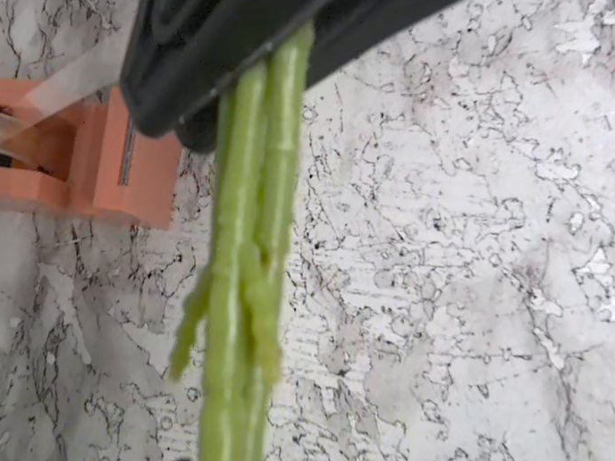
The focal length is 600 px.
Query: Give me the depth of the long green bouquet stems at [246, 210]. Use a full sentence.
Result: The z-distance from the camera to the long green bouquet stems at [246, 210] is 7.7 centimetres.
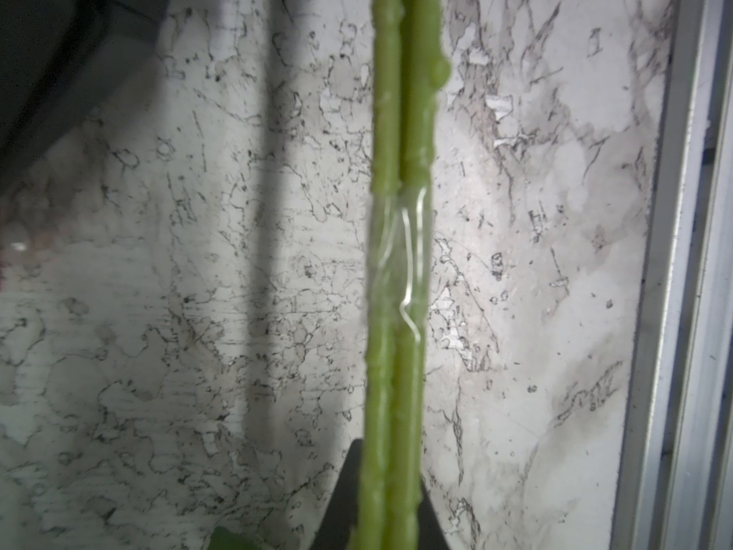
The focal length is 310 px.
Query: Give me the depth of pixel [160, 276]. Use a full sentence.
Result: The z-distance from the camera to pixel [160, 276] is 11.8 centimetres.
